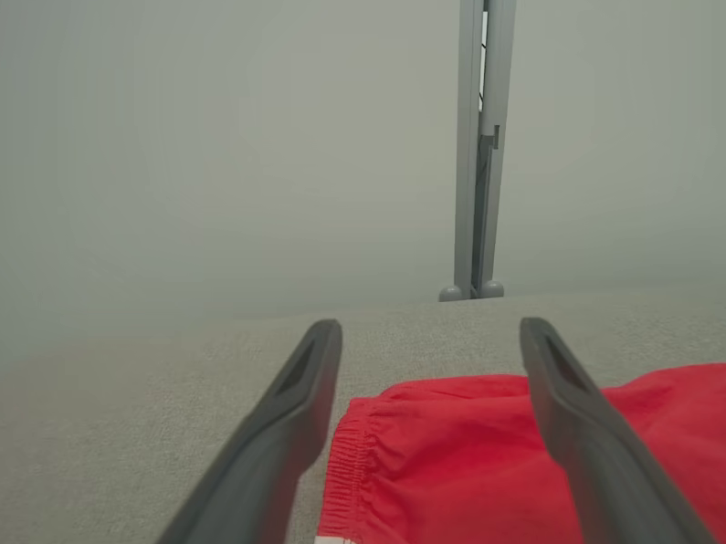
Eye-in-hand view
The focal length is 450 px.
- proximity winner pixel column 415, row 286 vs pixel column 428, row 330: Pixel column 428, row 330
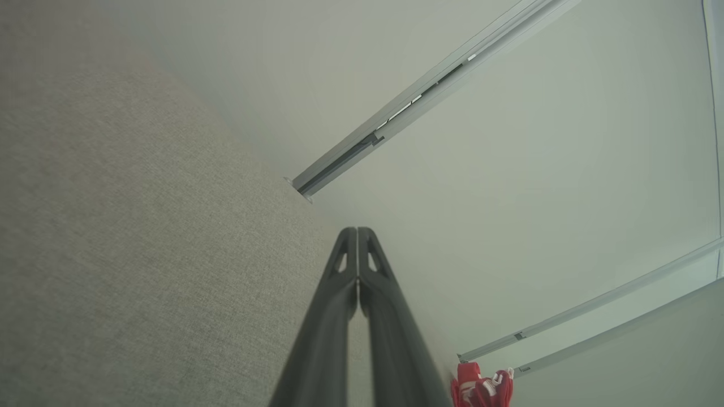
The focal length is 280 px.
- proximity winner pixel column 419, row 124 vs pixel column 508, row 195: Pixel column 419, row 124
